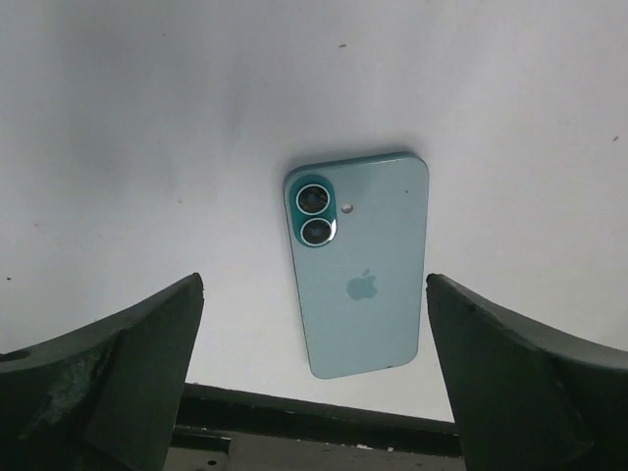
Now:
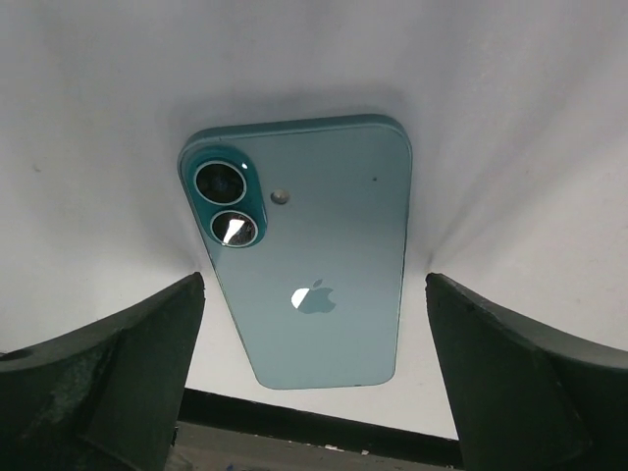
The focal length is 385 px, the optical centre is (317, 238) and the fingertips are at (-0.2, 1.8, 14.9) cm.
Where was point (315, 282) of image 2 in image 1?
[365, 271]
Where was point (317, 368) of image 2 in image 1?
[359, 353]
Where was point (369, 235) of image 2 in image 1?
[402, 234]
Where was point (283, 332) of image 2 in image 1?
[337, 319]
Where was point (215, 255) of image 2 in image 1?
[298, 254]
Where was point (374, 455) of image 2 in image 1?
[398, 452]
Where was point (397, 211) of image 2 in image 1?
[421, 216]
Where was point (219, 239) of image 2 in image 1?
[305, 241]
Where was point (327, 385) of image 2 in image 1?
[365, 371]
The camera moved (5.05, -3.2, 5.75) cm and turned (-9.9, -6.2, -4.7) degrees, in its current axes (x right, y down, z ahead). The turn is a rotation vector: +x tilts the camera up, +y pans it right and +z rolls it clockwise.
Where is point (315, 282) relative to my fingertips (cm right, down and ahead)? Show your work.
In image 1: (365, 271)
Lens distortion: small
Without the rotation = (365, 271) rotated by (9.9, 6.2, 4.7) degrees = (408, 210)
Disparity in x = 408 - 315 = 93 px
Pixels from centre = 408 - 317 = 91 px
Depth = (focal length · move right - pixels from centre · move ahead) / disparity = (385 · 5.05 - 91 · 5.75) / 93 = (1944.25 - 523.25) / 93 = 1421 / 93 = 15.3 cm
Right of the camera = (x - centre x) · depth / focal length = (315 - 317) · 15.3 / 385 = -0.1 cm
Down from the camera = (y - centre y) · depth / focal length = (282 - 238) · 15.3 / 385 = 1.7 cm
From the fingertips = (right, down, depth) - fingertips = (-0.1, 1.7, 15.3) - (-0.2, 1.8, 14.9) = (0.1, -0.1, 0.4) cm
Between the fingers? yes
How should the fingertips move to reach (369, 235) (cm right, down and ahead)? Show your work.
In image 1: (402, 234)
Lens distortion: small
Without the rotation = (402, 234) rotated by (9.9, 6.2, 4.7) degrees = (452, 175)
Disparity in x = 452 - 369 = 83 px
Pixels from centre = 452 - 317 = 135 px
Depth = (focal length · move right - pixels from centre · move ahead) / disparity = (385 · 5.05 - 135 · 5.75) / 83 = (1944.25 - 776.25) / 83 = 1168 / 83 = 14.1 cm
Right of the camera = (x - centre x) · depth / focal length = (369 - 317) · 14.1 / 385 = 1.9 cm
Down from the camera = (y - centre y) · depth / focal length = (235 - 238) · 14.1 / 385 = -0.1 cm
From the fingertips = (right, down, depth) - fingertips = (1.9, -0.1, 14.1) - (-0.2, 1.8, 14.9) = (2.1, -1.9, -0.8) cm
Between the fingers? no
